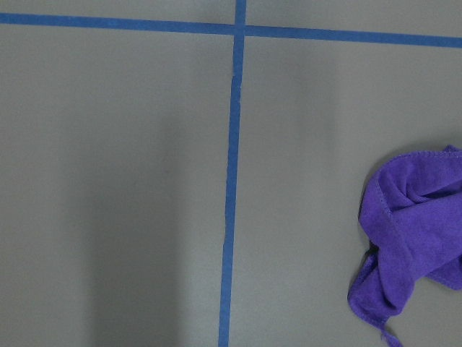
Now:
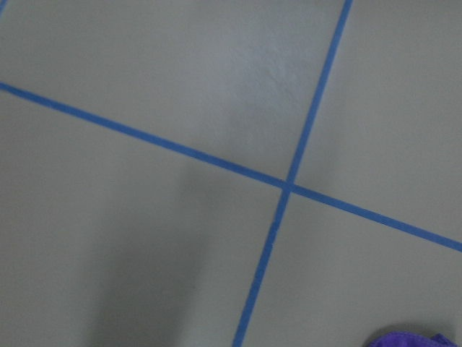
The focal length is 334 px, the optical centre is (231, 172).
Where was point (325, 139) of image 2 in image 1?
out of view
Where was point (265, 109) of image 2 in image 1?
out of view
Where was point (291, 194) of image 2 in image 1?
[246, 37]
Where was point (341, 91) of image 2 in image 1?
out of view
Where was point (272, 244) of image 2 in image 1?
[239, 102]
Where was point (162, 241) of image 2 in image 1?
[116, 134]
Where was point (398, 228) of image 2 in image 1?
[381, 40]
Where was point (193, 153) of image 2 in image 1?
[118, 24]
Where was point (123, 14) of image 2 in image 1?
out of view
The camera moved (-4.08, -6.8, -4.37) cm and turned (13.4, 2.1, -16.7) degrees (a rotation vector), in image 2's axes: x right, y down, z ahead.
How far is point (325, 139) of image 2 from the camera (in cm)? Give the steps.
In image 1: out of view, so can't triangulate
Estimated depth: about 39.3 cm
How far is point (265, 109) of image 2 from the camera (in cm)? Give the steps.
In image 1: out of view, so can't triangulate
Estimated depth: about 39.5 cm
